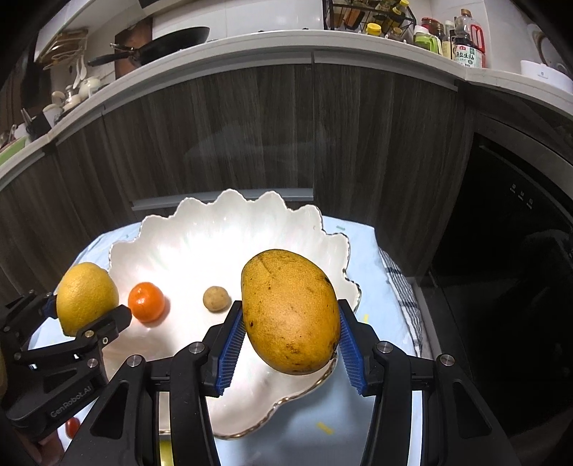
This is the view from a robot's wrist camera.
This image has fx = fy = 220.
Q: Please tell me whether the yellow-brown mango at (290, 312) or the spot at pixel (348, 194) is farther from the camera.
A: the spot at pixel (348, 194)
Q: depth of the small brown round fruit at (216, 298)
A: approx. 0.212 m
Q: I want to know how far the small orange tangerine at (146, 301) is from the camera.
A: approx. 0.195 m
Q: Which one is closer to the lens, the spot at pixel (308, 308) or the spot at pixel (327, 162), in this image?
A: the spot at pixel (308, 308)
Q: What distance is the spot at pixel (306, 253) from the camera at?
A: approx. 0.242 m
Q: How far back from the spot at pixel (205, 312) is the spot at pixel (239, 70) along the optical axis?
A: approx. 0.125 m
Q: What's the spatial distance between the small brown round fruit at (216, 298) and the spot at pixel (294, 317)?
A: approx. 0.146 m
